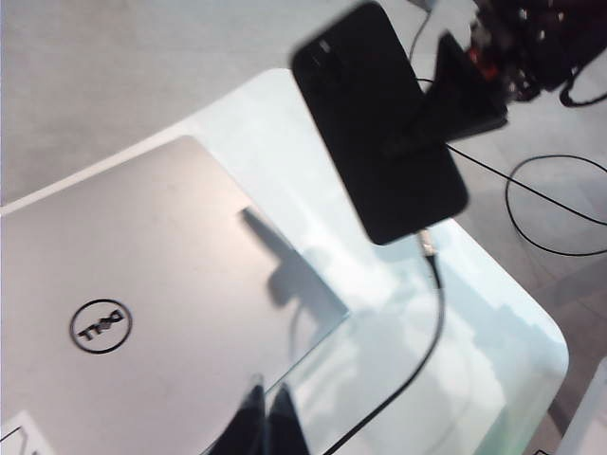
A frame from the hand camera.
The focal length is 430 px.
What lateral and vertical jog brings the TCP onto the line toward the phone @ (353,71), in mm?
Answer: right by 37 mm, up by 28 mm
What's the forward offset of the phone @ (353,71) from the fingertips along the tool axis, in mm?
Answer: around 262 mm
